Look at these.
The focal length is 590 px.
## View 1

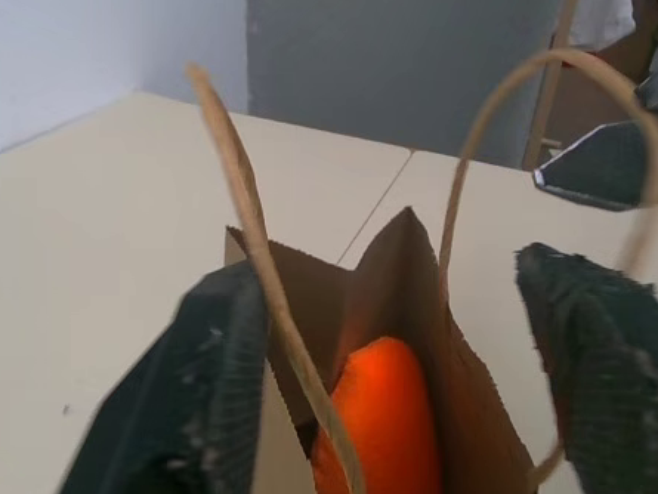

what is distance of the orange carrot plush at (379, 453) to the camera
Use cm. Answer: About 22.0 centimetres.
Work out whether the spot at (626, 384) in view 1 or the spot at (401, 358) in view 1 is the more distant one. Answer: That's the spot at (401, 358) in view 1.
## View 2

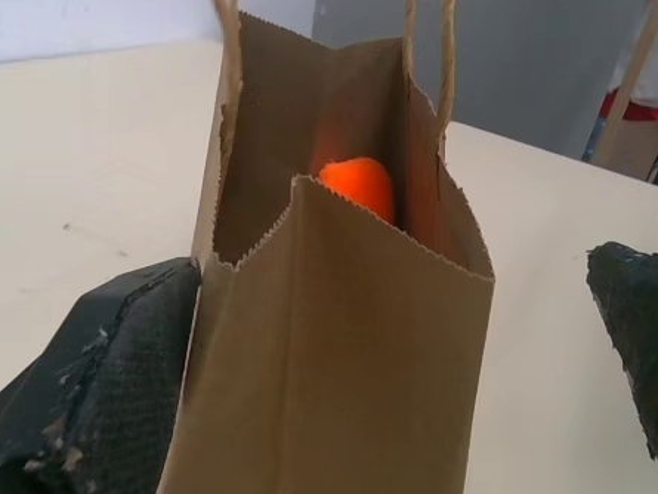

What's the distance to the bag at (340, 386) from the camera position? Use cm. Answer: I'd say 11.6 centimetres.
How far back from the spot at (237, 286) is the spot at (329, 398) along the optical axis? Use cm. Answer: Close to 2.6 centimetres.
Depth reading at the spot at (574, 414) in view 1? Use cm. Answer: Somewhere near 7.9 centimetres.
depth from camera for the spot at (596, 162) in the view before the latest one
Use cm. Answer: Roughly 13.9 centimetres.
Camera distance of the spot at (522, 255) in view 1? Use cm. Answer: Around 10.1 centimetres.
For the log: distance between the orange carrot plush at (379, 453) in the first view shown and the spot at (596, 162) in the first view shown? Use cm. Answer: Estimated: 13.6 centimetres.
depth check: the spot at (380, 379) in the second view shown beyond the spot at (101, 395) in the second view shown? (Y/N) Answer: Y
